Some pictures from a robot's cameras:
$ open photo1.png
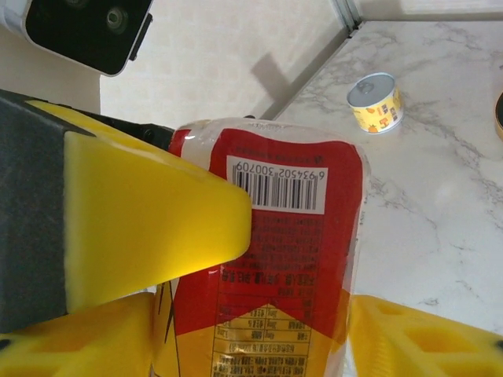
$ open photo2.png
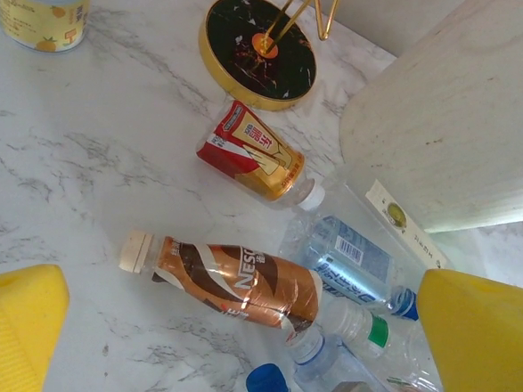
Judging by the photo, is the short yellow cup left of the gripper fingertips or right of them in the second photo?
left

